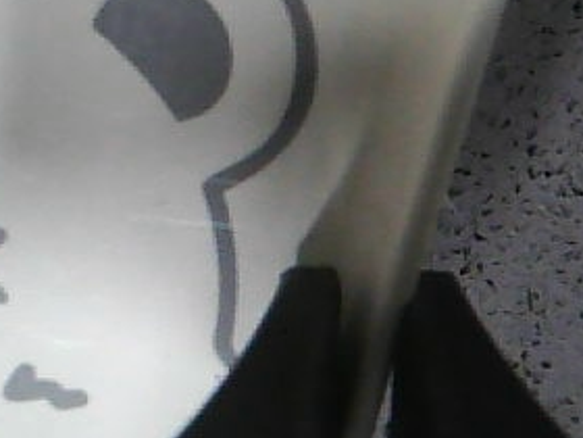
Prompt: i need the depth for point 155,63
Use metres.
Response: Around 0.127 m.

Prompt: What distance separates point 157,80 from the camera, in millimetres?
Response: Around 128 mm.

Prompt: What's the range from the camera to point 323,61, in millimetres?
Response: Around 124 mm.

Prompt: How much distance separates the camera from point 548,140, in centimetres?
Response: 20.2 cm or so.

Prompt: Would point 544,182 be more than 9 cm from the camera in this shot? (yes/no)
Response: Yes.

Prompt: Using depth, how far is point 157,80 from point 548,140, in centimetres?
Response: I get 10.1 cm.

